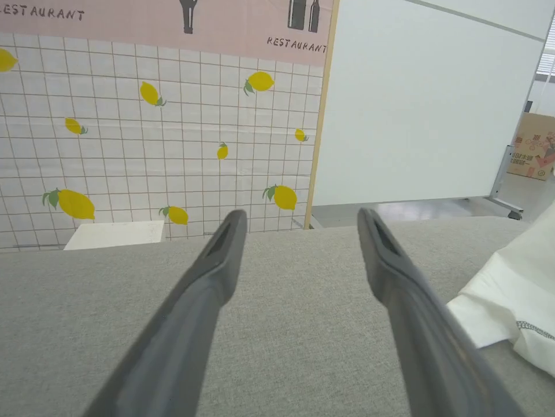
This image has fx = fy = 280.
Depth comparison between the wall covering @ (110, 157) and the white partition panel @ (429, 105): which is farther? Tell me briefly. Answer: The white partition panel is more distant.
For this image, is the camera closer to the cardboard box @ (538, 145) or not, when compared with pixel (509, 128)? Write 1 for yes and 0 for no. Answer: 0
Estimate depth: pixel (240, 297). Tell me briefly. Answer: 286 mm.
